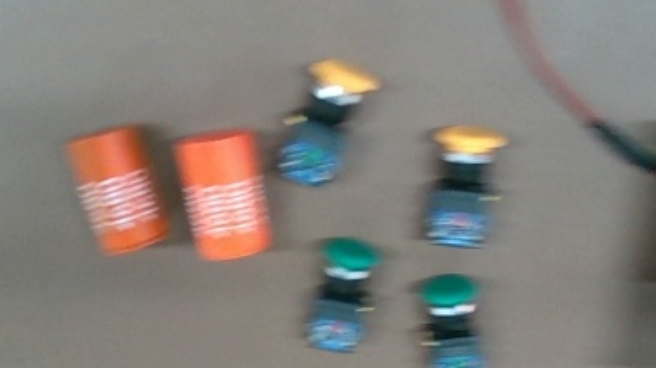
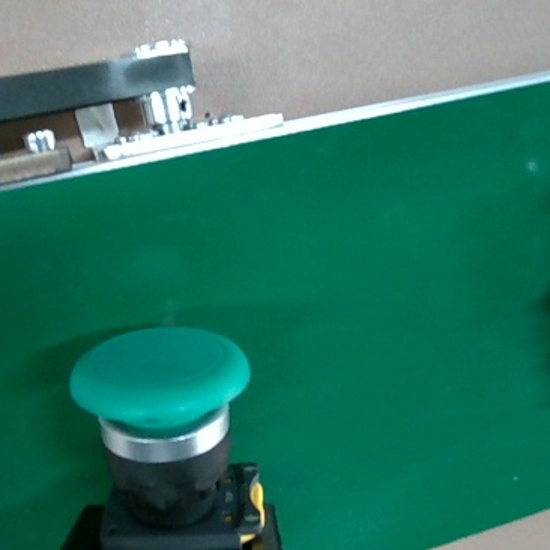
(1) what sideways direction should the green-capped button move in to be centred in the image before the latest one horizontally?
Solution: Left.
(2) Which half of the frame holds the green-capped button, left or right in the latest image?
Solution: Left.
